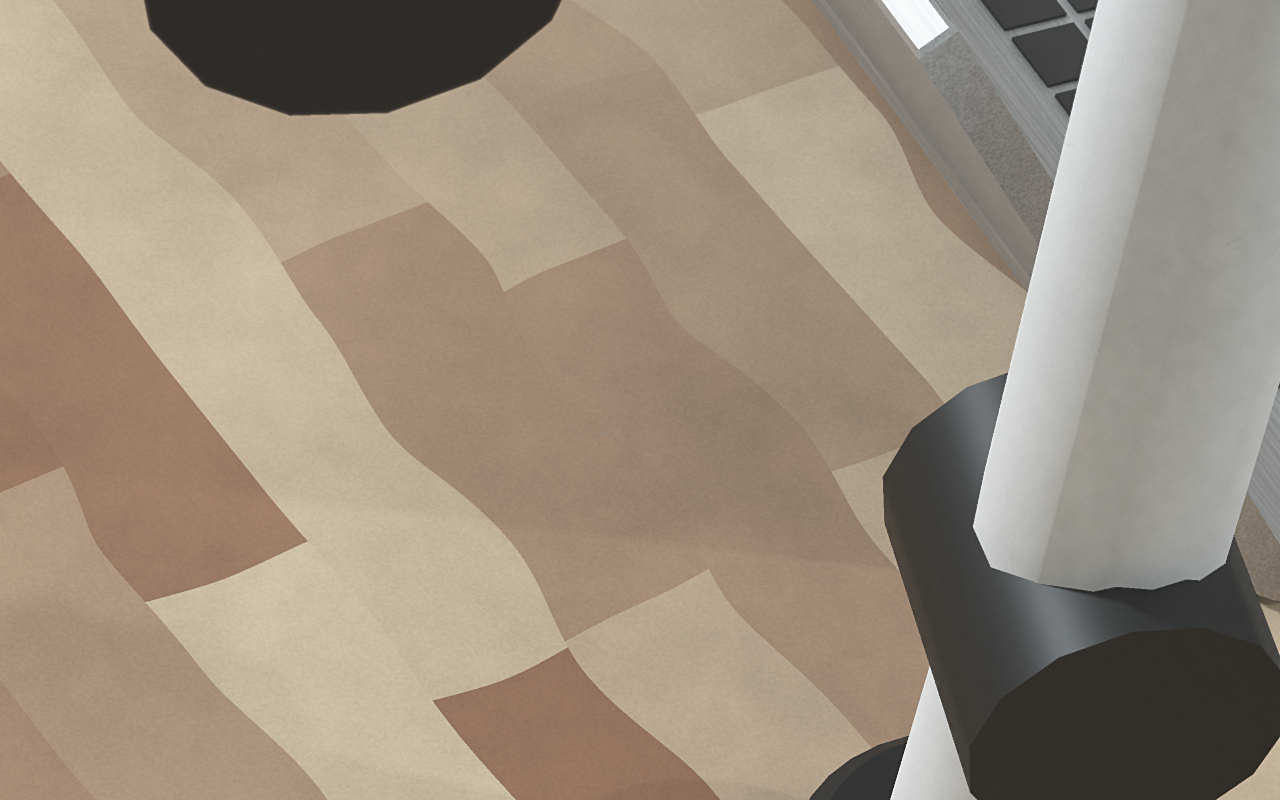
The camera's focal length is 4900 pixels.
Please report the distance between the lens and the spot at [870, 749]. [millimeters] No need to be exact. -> 902 mm.
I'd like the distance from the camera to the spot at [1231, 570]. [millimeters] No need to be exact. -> 808 mm.
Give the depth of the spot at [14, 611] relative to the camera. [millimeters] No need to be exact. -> 935 mm.
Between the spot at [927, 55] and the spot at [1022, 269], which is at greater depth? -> The spot at [1022, 269].
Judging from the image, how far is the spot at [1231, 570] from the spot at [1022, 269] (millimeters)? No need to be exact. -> 233 mm.
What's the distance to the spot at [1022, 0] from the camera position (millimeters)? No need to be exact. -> 1082 mm.
